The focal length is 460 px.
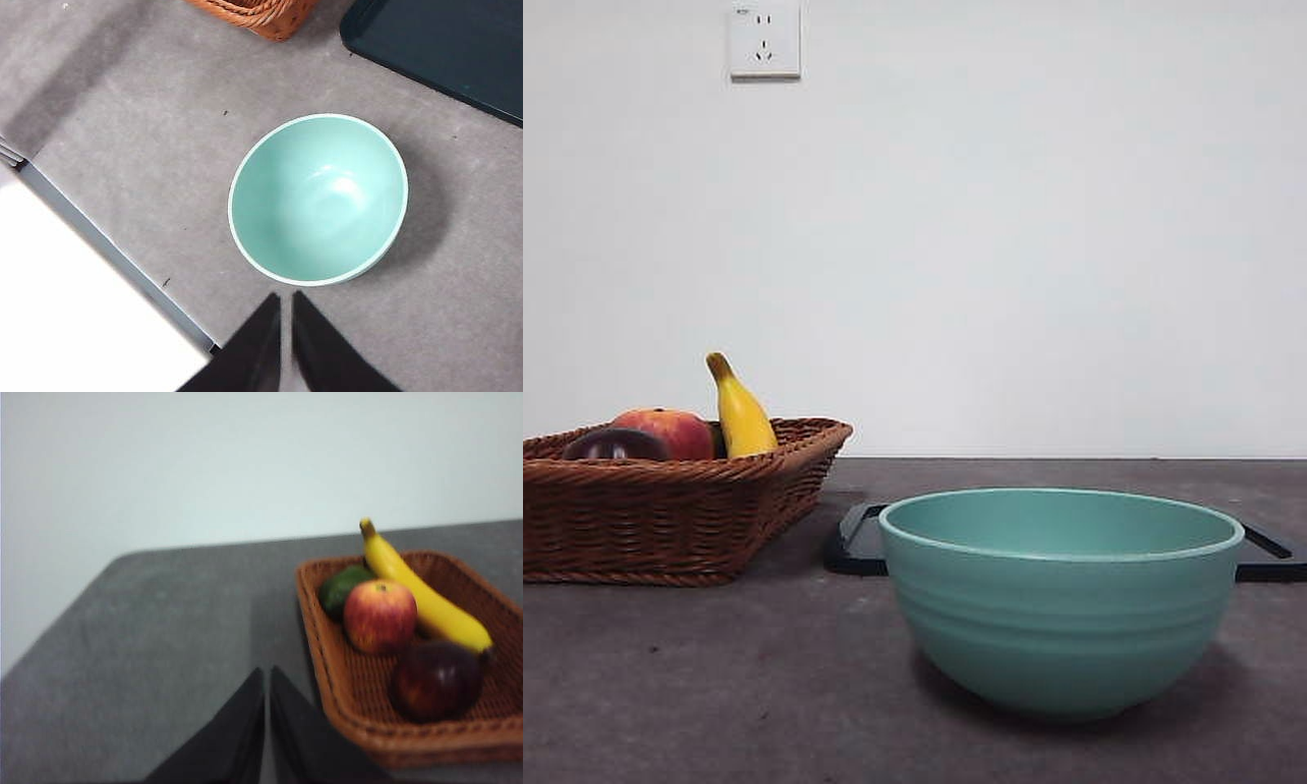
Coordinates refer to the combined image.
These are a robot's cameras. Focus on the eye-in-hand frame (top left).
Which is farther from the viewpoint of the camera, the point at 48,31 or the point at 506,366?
the point at 48,31

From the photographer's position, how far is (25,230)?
0.45 m

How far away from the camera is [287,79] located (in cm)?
41.0

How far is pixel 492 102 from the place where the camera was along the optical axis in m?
0.33

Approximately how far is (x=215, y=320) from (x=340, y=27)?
0.887 ft

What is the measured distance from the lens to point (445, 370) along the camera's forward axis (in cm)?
28.1

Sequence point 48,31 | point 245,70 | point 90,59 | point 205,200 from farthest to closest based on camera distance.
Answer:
point 48,31
point 90,59
point 245,70
point 205,200

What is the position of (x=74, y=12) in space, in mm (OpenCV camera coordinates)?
(-222, -218, 560)

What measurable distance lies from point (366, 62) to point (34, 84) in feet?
1.23

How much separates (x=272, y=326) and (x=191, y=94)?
1.221 feet

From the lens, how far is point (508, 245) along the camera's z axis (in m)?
0.29

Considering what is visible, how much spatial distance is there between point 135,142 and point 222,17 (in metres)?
0.14

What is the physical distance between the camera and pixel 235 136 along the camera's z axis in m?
0.41

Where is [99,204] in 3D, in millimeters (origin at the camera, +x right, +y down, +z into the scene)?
(-149, 8, 433)

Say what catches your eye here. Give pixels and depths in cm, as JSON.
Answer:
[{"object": "tray", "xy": [491, 36], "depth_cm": 35.2}, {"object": "teal bowl", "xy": [317, 200], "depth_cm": 35.0}]

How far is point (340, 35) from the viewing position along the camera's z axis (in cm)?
40.3

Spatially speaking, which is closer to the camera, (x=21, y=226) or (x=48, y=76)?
(x=21, y=226)

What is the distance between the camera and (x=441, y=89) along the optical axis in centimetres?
34.9
